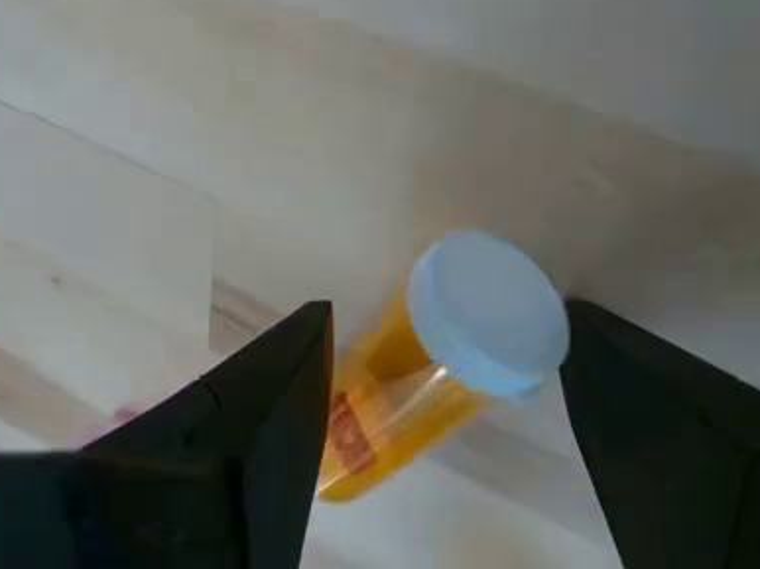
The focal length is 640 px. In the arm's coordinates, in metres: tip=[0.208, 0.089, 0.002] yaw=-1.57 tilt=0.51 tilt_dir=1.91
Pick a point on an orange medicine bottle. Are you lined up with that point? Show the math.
Orange medicine bottle: at (412, 382)
Going straight down, the gripper lands at: (469, 305)
Offset right in the image ~ -0.005 m
Offset up in the image ~ -0.011 m
Image right, in the arm's axes = (cos(yaw), sin(yaw)) = (cos(-1.57), sin(-1.57)) = (0.001, -1.000)
Image up, in the arm's axes = (-sin(yaw), cos(yaw)) = (1.000, 0.001)
Move = offset right * image right + offset up * image up = -0.005 * (0.001, -1.000) + (-0.011) * (1.000, 0.001) = (-0.011, 0.005) m
Goal = tip + move = (0.208, 0.089) + (-0.011, 0.005) = (0.197, 0.094) m
Length of the move = sqrt((-0.011)**2 + 0.005**2) = 0.012 m
Lined up (within 0.02 m)? 0.012 < 0.02, so yes
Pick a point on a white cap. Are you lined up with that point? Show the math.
White cap: at (485, 316)
Going straight down, the gripper lands at: (469, 305)
Offset right in the image ~ 0.008 m
Offset up in the image ~ 0.011 m
Image right, in the arm's axes = (cos(yaw), sin(yaw)) = (cos(-1.57), sin(-1.57)) = (0.001, -1.000)
Image up, in the arm's axes = (-sin(yaw), cos(yaw)) = (1.000, 0.001)
Move = offset right * image right + offset up * image up = 0.008 * (0.001, -1.000) + 0.011 * (1.000, 0.001) = (0.011, -0.008) m
Goal = tip + move = (0.208, 0.089) + (0.011, -0.008) = (0.219, 0.081) m
Length of the move = sqrt(0.011**2 + (-0.008)**2) = 0.014 m
Lined up (within 0.02 m)? 0.014 < 0.02, so yes
